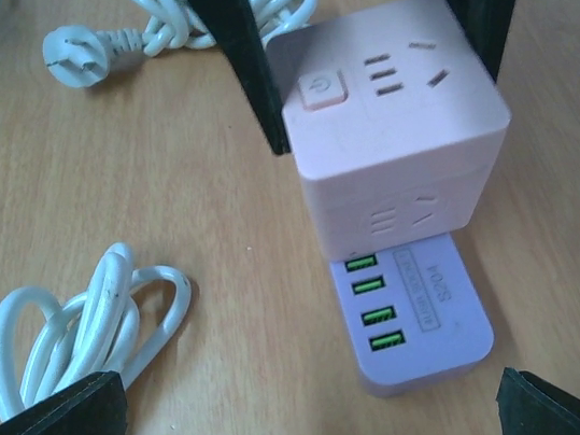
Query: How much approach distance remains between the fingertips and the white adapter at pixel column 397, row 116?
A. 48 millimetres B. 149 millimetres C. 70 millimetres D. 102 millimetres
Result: A.
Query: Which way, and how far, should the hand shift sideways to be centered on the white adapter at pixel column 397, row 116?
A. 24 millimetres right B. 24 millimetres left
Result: A.
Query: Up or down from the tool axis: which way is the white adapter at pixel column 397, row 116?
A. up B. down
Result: A.
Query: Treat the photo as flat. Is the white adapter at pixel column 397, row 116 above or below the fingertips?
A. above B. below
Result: A.
